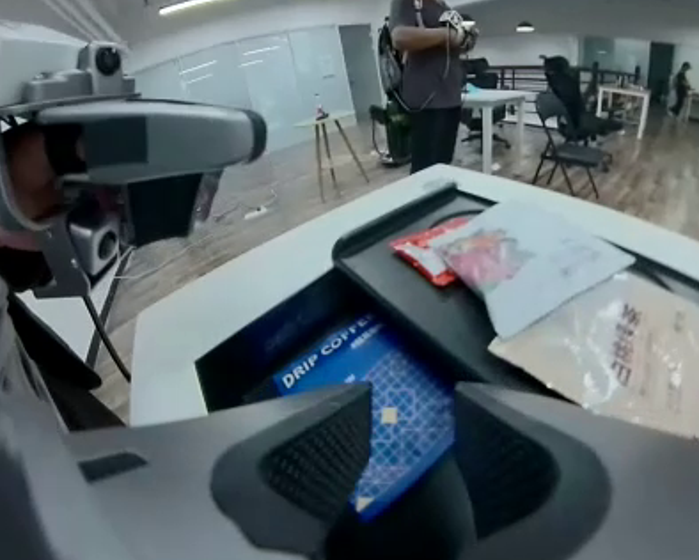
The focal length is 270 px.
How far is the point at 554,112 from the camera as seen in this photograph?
1.230 meters

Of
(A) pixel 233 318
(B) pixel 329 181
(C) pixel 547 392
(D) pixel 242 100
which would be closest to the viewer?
(C) pixel 547 392

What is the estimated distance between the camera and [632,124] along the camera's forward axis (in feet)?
8.244

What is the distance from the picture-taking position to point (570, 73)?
1.267 metres

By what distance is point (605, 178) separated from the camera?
61.76 inches

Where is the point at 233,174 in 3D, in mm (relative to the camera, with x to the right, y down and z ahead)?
(-2066, -1760, 4427)

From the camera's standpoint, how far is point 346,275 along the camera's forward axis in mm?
193

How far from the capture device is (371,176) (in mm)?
2759

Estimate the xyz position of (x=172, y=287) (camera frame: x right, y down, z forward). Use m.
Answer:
(-1.405, 0.083, 2.050)

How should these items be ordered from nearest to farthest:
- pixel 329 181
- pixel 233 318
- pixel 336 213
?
pixel 233 318 < pixel 336 213 < pixel 329 181

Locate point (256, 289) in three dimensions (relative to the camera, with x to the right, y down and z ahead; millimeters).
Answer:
(-113, 13, 330)

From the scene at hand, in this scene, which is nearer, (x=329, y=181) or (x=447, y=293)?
(x=447, y=293)

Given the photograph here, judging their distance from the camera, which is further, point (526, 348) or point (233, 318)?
point (233, 318)

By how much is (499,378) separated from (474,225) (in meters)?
0.105

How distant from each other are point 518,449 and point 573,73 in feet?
8.698

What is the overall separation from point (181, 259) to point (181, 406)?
2.577 m

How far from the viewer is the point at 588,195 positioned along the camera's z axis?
4.775 ft

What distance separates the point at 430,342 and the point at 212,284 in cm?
32.8

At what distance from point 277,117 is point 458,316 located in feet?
19.501

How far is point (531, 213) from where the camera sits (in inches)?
5.61

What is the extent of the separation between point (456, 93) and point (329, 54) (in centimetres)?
512.9

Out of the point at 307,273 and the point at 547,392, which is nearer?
the point at 547,392

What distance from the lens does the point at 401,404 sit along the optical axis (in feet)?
0.514
